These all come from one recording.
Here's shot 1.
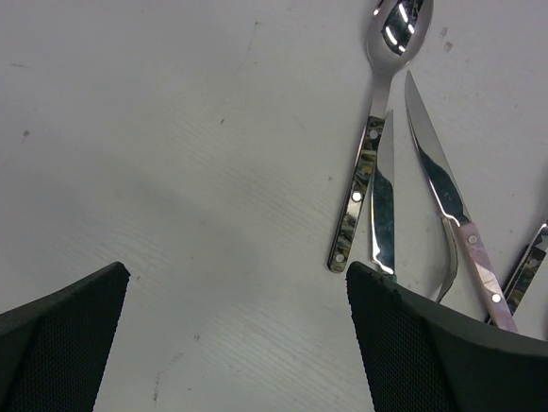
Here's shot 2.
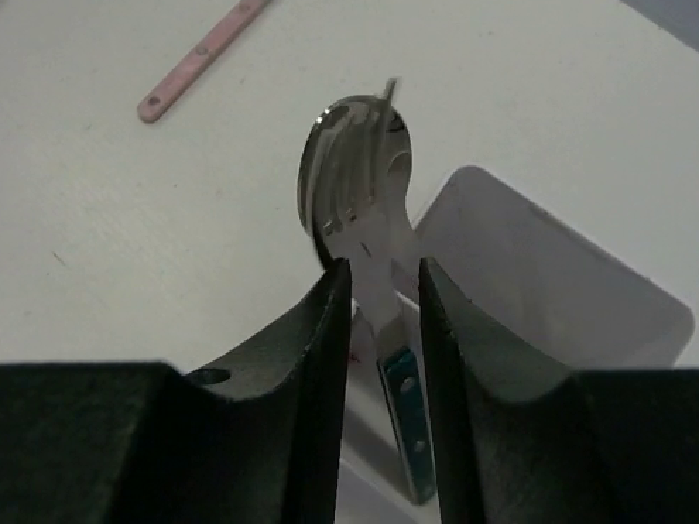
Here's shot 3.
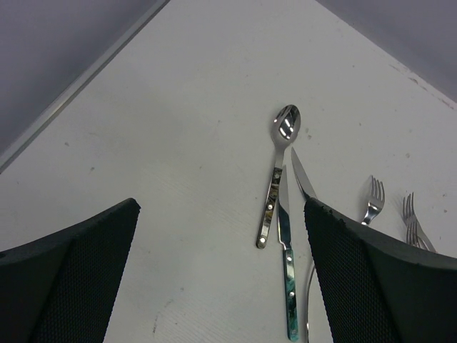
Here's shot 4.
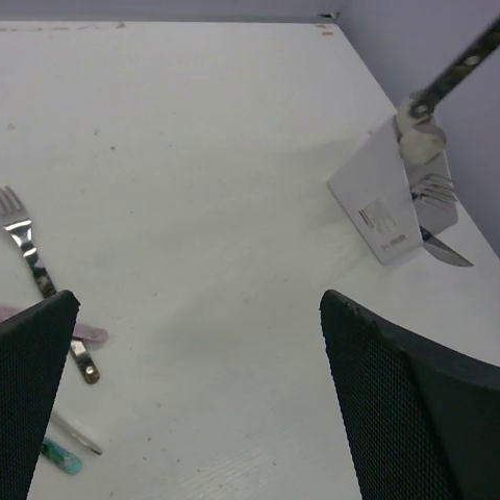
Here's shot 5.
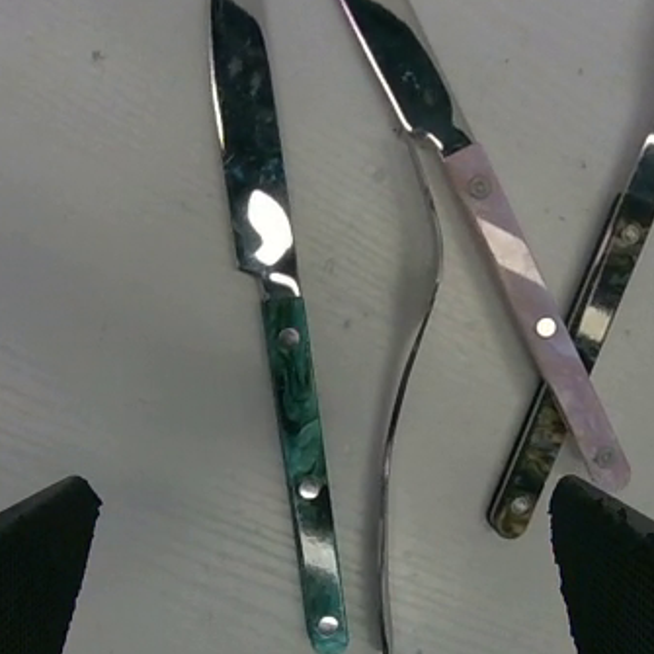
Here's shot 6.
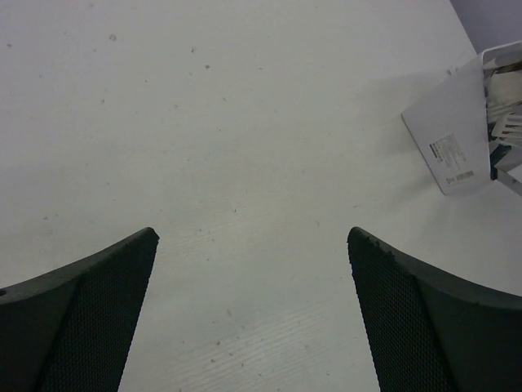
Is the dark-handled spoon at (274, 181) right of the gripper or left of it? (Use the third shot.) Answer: right
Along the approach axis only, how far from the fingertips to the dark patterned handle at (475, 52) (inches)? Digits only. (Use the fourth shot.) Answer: 8.3
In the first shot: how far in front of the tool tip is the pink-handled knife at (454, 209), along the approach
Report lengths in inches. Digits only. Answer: 4.3
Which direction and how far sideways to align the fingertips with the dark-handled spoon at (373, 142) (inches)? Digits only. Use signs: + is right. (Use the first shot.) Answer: +3.8
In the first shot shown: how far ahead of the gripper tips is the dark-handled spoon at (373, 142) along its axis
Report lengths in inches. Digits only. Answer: 5.5
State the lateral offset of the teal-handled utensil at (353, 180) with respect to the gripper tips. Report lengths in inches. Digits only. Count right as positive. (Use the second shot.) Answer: -0.3
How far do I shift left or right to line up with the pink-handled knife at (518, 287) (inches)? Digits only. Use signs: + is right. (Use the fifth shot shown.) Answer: +2.3
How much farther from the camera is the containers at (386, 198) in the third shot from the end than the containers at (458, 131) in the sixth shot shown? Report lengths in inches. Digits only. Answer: 3.7
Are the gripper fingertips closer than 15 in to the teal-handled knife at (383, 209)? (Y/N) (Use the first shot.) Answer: Y
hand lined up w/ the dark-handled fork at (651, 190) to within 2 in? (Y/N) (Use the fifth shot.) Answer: N
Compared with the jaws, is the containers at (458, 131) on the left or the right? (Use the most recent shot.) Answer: right
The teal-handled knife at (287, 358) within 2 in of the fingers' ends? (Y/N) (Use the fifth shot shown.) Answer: N
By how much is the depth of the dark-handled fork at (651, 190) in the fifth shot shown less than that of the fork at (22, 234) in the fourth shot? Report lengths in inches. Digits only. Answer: 5.6
